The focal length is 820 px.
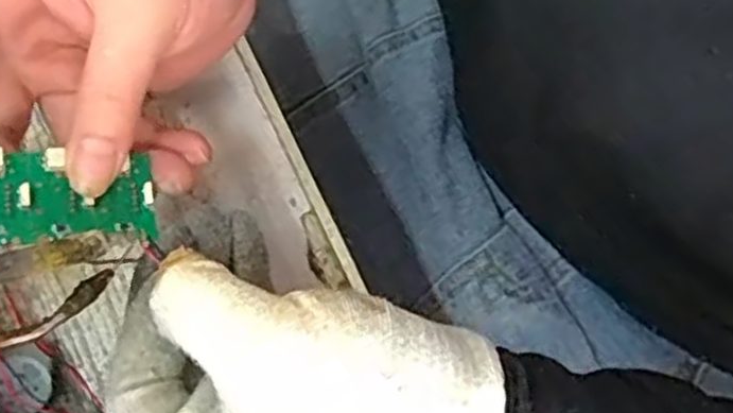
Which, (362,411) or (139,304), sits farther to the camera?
(139,304)

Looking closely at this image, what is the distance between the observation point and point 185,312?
0.701 ft

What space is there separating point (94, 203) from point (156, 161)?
0.086 feet

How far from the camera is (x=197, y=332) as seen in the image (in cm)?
21.2

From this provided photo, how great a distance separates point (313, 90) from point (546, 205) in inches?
5.55

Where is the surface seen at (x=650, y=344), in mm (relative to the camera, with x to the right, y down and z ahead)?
(136, 67, 448)

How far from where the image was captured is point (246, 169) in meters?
0.325

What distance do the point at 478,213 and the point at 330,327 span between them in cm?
22.9

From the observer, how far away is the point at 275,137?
1.081 ft

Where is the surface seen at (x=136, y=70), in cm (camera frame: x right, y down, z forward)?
(-7.0, -4.1, 23.8)

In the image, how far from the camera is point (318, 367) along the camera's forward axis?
21.2 cm

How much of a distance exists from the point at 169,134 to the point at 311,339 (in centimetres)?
9.6

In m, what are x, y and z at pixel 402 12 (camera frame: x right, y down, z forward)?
(0.018, -0.107, 0.455)

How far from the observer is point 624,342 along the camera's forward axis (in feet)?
1.464

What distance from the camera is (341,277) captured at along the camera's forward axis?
32.4cm

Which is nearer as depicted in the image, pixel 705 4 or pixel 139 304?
pixel 139 304

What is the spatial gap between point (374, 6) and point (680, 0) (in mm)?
174

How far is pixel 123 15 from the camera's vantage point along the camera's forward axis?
23.3cm

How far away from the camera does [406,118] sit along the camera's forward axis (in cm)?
44.0

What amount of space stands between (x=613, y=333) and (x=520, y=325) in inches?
1.87

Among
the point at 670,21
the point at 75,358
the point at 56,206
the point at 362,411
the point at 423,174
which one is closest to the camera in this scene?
the point at 362,411

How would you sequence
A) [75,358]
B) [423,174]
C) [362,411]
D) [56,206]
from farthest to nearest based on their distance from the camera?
[423,174], [75,358], [56,206], [362,411]
